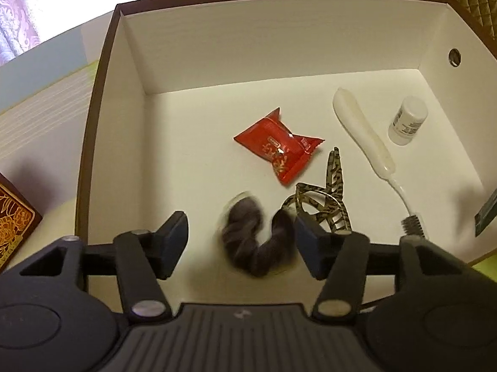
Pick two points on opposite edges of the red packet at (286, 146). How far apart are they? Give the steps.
True size ≈ 5.8 cm
Opposite edges: (258, 121), (306, 164)
Size in pixels = sqrt((306 - 258)^2 + (164 - 121)^2) = 64 px
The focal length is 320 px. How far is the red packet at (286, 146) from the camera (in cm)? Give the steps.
Depth = focal length * true size / size in pixels = 320 * 5.8 / 64 = 29.0 cm
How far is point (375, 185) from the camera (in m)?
0.269
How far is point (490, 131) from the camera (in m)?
0.245
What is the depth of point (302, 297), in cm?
21.4
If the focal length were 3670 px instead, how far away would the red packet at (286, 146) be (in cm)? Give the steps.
Depth = focal length * true size / size in pixels = 3670 * 5.8 / 64 = 332.6 cm
